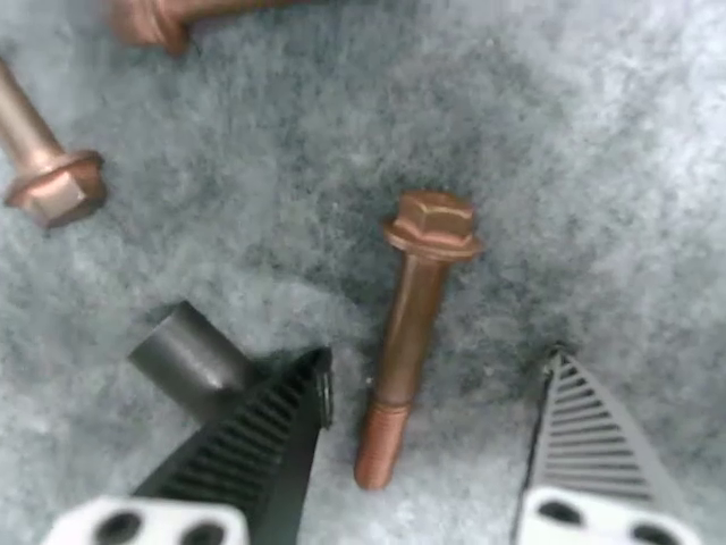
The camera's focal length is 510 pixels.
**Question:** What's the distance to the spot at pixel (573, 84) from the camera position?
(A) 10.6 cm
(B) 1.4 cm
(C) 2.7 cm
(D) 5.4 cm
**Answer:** (A) 10.6 cm

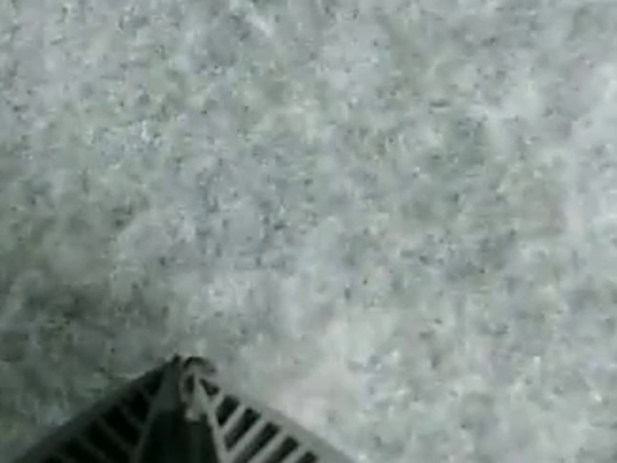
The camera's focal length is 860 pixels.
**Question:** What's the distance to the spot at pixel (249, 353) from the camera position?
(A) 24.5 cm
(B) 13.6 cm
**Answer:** (B) 13.6 cm

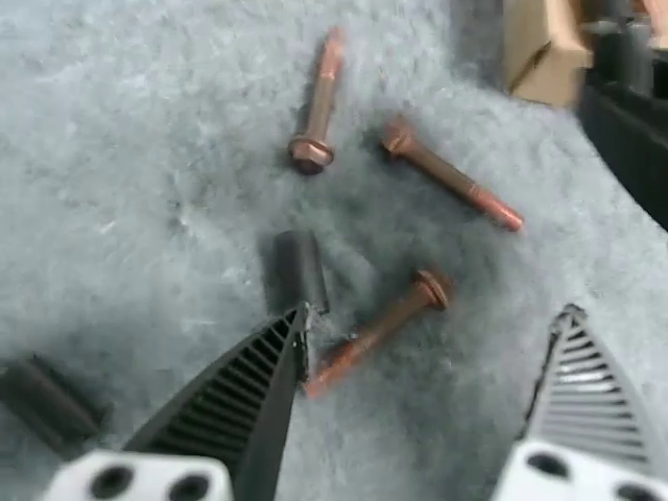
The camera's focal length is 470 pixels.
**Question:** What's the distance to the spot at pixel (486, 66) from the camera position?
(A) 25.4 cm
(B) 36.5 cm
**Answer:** (A) 25.4 cm

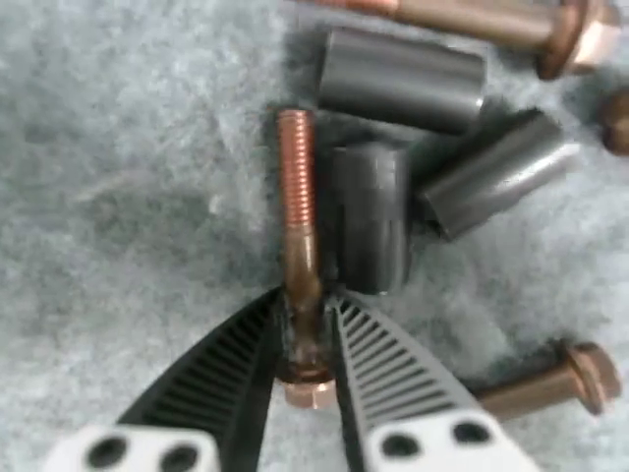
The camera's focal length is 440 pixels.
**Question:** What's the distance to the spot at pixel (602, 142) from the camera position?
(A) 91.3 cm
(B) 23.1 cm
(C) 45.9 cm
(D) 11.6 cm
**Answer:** (D) 11.6 cm

